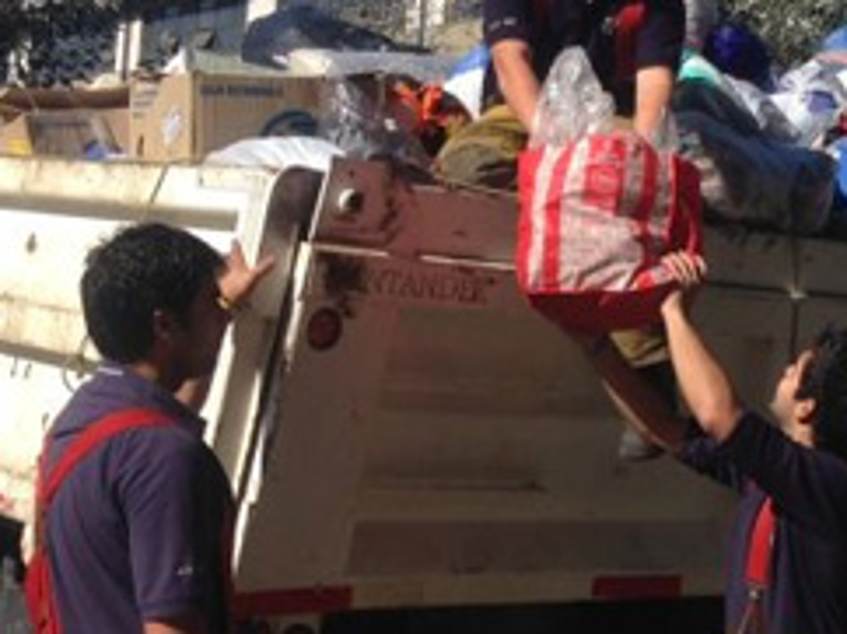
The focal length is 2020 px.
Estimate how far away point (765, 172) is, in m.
4.355
